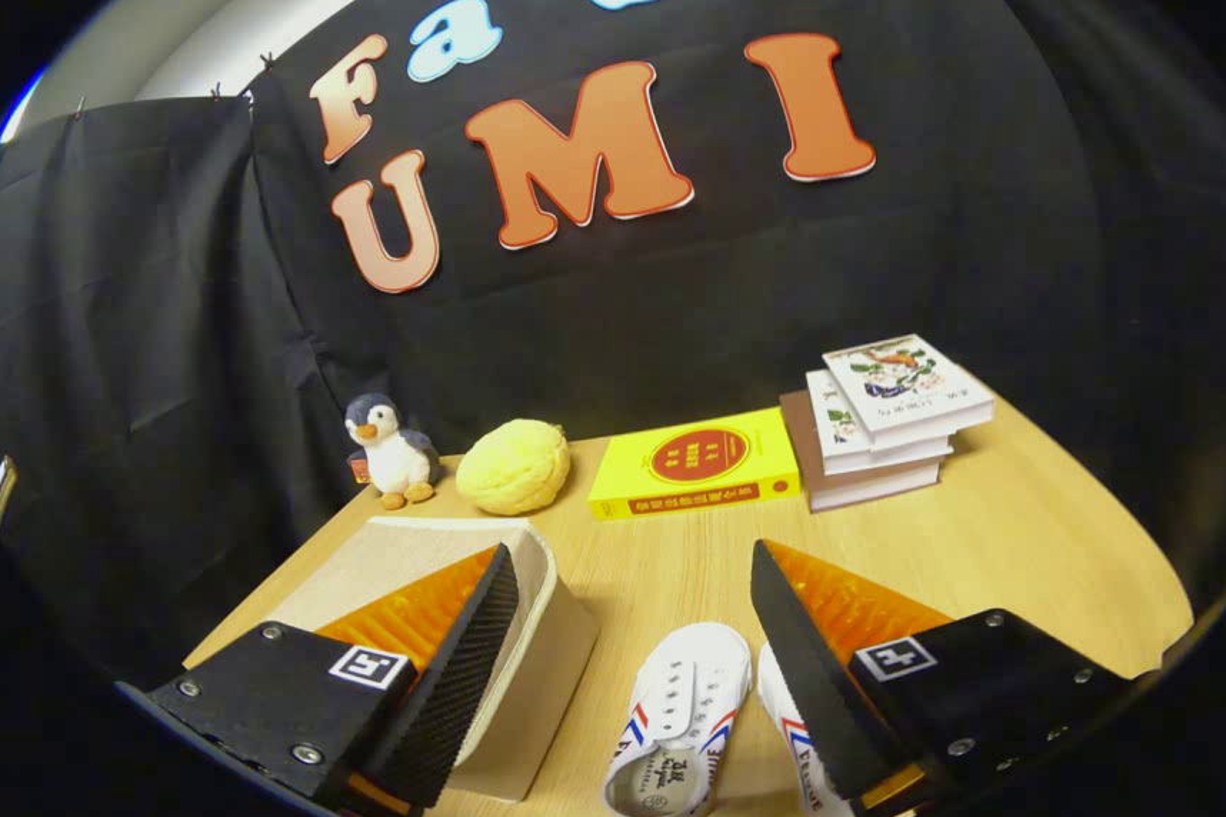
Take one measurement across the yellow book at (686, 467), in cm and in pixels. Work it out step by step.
Actual size ≈ 25.9 cm
Edges: (593, 485), (792, 449)
Size in pixels = sqrt((792 - 593)^2 + (485 - 449)^2) = 202 px
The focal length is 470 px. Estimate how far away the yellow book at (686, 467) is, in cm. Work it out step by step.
Distance from the camera = focal length * actual size / size in pixels = 470 * 25.9 / 202 = 60.3 cm
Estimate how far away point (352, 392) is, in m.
1.076
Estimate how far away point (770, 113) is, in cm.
64.7
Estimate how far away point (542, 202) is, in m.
0.793
